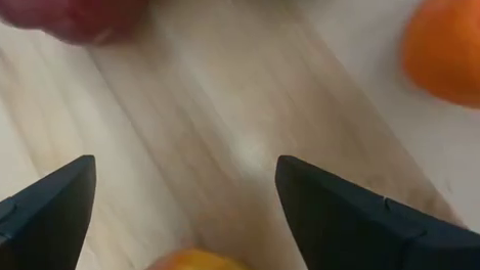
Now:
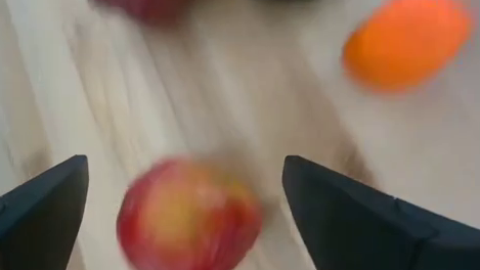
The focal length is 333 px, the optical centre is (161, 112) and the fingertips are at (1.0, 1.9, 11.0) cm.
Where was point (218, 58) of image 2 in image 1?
[199, 67]
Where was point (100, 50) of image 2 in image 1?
[33, 80]
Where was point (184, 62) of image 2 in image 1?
[153, 82]
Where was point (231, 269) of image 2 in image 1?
out of view
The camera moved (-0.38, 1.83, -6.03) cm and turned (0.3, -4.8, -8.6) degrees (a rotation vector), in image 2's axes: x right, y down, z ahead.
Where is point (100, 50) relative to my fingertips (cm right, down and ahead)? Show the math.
Match in image 1: (33, 80)
Lens distortion: small
Without the rotation = (33, 80) rotated by (-0.3, 4.8, 8.6) degrees = (70, 66)
Parallax in x = 70 - 100 = -30 px
Pixels from centre = 70 - 161 = -91 px
Depth = (focal length * move right - pixels from centre * move ahead) / parallax = (333 * (-0.38) - (-91) * (-6.03)) / (-30) = (-126.54 - 548.73) / (-30) = -675.27 / (-30) = 22.5 cm
Right of the camera = (x - centre x) * depth / focal length = (100 - 161) * 22.5 / 333 = -4.1 cm
Down from the camera = (y - centre y) * depth / focal length = (50 - 112) * 22.5 / 333 = -4.2 cm
Offset = (right, down, depth) - fingertips = (-4.1, -4.2, 22.5) - (1.0, 1.9, 11.0) = (-5.1, -6.1, 11.5) cm
Would the fingertips close on that exact spot? no
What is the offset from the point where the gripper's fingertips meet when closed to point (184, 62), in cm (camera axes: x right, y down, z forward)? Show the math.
Match in image 1: (153, 82)
Lens distortion: small
Without the rotation = (153, 82) rotated by (-0.3, 4.8, 8.6) degrees = (185, 85)
Parallax in y = 85 - 62 = 23 px
Pixels from centre = 85 - 112 = -27 px
Depth = (focal length * move down - pixels from centre * move ahead) / parallax = (333 * 1.83 - (-27) * (-6.03)) / 23 = (609.39 - 162.81) / 23 = 446.58 / 23 = 19.4 cm
Right of the camera = (x - centre x) * depth / focal length = (184 - 161) * 19.4 / 333 = 1.3 cm
Down from the camera = (y - centre y) * depth / focal length = (62 - 112) * 19.4 / 333 = -2.9 cm
Offset = (right, down, depth) - fingertips = (1.3, -2.9, 19.4) - (1.0, 1.9, 11.0) = (0.3, -4.8, 8.4) cm
Would the fingertips close on that exact spot? no
